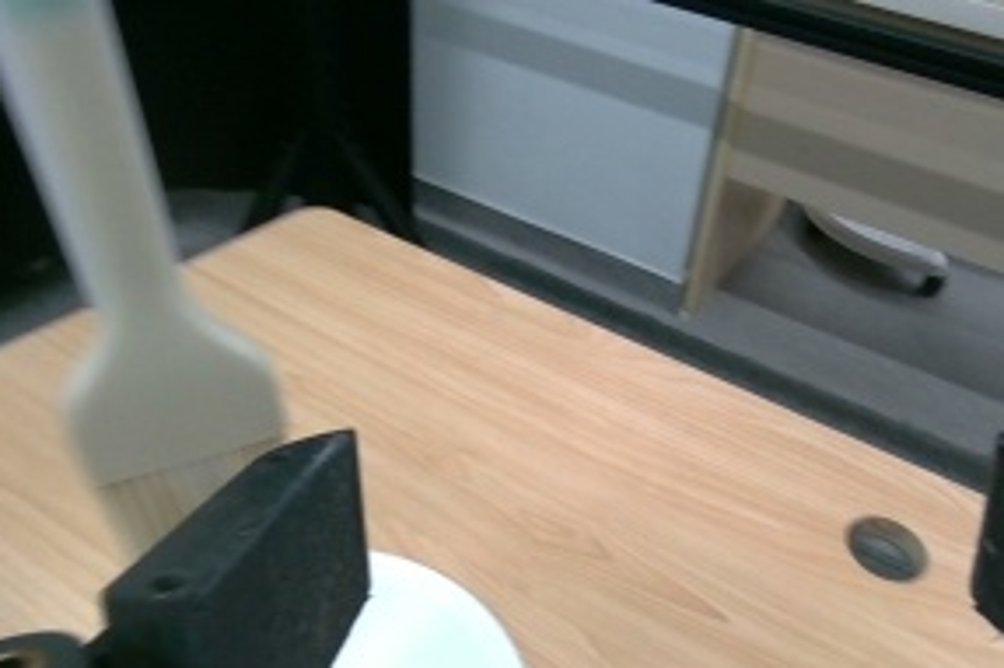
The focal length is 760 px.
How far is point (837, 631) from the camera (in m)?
0.406
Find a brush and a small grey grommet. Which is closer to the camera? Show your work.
Brush: at (145, 334), depth ≈ 16.5 cm
Small grey grommet: at (886, 547), depth ≈ 45.5 cm
Compare the depths: 16.5 < 45.5
Answer: brush
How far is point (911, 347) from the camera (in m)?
1.681
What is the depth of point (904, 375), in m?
1.604
